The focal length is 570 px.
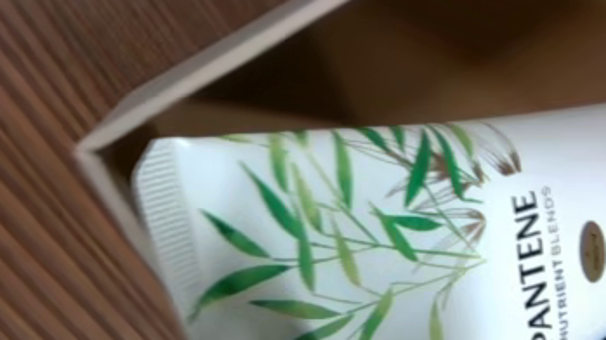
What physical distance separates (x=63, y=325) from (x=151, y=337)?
30 mm

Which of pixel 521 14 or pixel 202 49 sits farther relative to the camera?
pixel 521 14

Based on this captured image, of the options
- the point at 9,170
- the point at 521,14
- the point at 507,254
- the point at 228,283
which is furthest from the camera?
the point at 521,14

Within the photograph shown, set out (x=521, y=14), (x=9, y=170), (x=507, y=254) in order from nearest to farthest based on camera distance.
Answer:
(x=507, y=254) < (x=9, y=170) < (x=521, y=14)

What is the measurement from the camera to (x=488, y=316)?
106mm

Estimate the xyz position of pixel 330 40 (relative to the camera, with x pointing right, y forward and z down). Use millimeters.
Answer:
(9, 187, -42)

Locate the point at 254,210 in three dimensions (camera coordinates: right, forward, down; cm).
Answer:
(-0.8, 8.7, 0.6)

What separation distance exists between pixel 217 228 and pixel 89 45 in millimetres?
112

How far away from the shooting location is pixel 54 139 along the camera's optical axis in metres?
0.17

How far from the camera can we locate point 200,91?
17.7 centimetres

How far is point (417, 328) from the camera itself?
0.10m

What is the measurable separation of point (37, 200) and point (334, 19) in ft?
0.37

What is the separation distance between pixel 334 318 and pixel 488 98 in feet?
0.45

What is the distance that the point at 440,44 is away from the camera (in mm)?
196

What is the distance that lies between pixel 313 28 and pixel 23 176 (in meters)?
0.10

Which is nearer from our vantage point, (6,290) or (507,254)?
(507,254)

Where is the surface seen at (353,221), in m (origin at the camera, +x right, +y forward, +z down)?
(0.008, 0.095, 0.009)

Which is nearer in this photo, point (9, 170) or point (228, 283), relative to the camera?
point (228, 283)

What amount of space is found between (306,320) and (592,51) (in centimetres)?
17.4

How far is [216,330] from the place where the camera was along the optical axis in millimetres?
85

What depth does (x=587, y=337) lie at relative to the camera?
0.403ft

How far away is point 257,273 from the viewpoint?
8.6cm

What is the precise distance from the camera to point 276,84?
18.6cm
